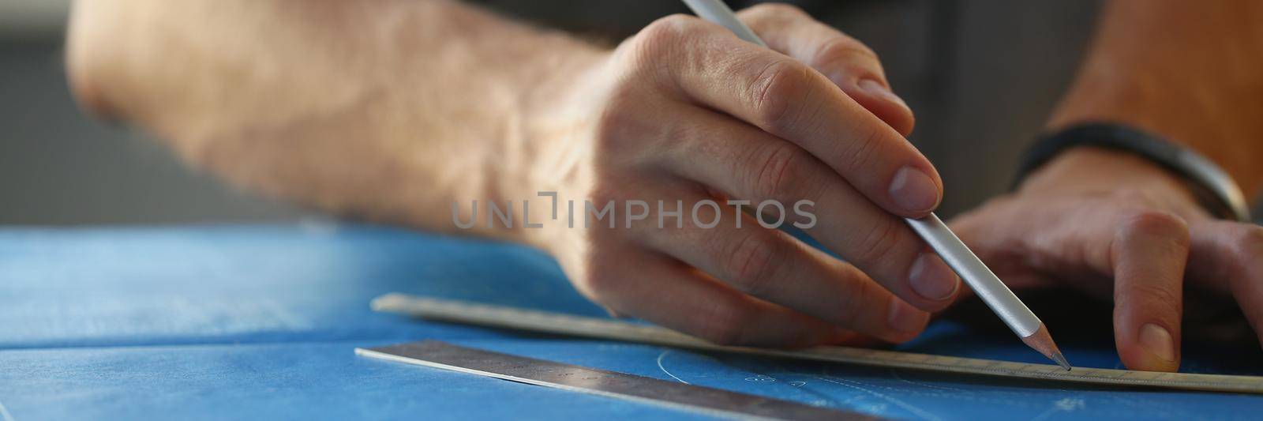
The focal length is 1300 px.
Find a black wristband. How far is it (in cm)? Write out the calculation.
Pixel: (1152, 151)
Edges: (1041, 136), (1241, 191)
Size in pixels = sqrt((1241 - 1041)**2 + (191 - 136)**2) = 207 px
Actual size ~ 6.3 cm
Depth = focal length * actual size / size in pixels = 1300 * 6.3 / 207 = 39.6 cm
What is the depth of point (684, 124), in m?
0.282
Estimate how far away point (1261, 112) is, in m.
0.501
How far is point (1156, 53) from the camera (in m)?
0.481
